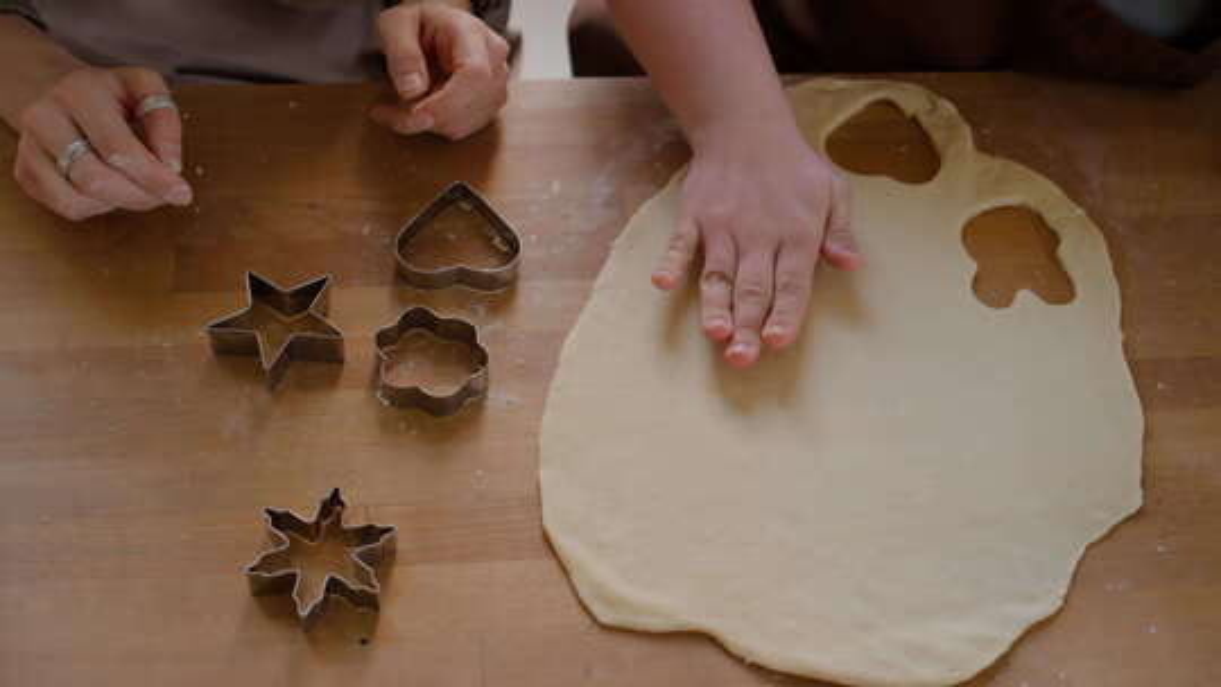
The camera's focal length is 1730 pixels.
More than 40 centimeters between the camera and the metal cookie cutter at (315, 534)? Reply YES or NO.
Answer:
YES
depth of the heart-shaped cookie cutter at (460, 272)
Use cm.
Answer:
106.3
What's the as-the-crow-flies distance from the surface at (541, 322) to the heart-shaped cookie cutter at (460, 272), in cm?
Answer:
5.9
What's the range from the camera to the surface at (161, 48), in cm?
Answer:
114.4
Can you tell how far the surface at (695, 263) is from the camera, in cm?
Answer:
107.7
What's the depth of the surface at (1163, 75) in this frame, in cm?
Answer:
116.4
At what distance from the camera does the surface at (541, 322) appear, in cm?
Answer:
106.0
